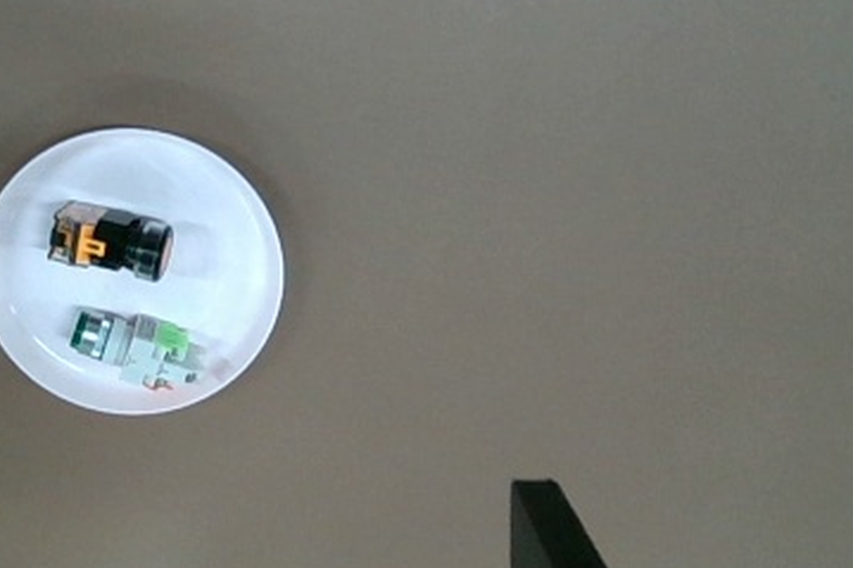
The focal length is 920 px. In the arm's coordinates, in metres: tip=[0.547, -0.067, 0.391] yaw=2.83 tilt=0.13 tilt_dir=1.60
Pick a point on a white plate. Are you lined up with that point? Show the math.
White plate: at (22, 291)
Where the gripper would land: (246, 109)
Offset right in the image ≈ -0.139 m
Offset up in the image ≈ -0.109 m
Image right, in the arm's axes = (cos(yaw), sin(yaw)) = (cos(2.83), sin(2.83)) = (-0.952, 0.307)
Image up, in the arm's axes = (-sin(yaw), cos(yaw)) = (-0.307, -0.952)
Move = offset right * image right + offset up * image up = -0.139 * (-0.952, 0.307) + (-0.109) * (-0.307, -0.952) = (0.166, 0.061) m
Goal = tip + move = (0.547, -0.067) + (0.166, 0.061) = (0.713, -0.006) m
Length of the move = sqrt(0.166^2 + 0.061^2) = 0.177 m
Lined up (within 0.02 m)? 0.177 >= 0.02, so no
